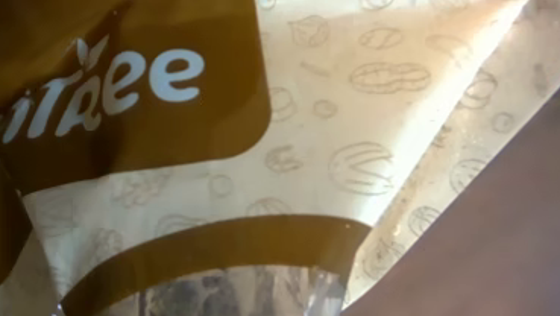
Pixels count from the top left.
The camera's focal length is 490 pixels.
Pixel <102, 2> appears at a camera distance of 89mm.
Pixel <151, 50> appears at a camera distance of 82mm.
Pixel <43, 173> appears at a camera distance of 77mm.
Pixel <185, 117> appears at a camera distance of 76mm.
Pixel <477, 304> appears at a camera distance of 264mm.
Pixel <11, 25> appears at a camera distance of 85mm.
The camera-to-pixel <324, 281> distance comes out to 69mm.
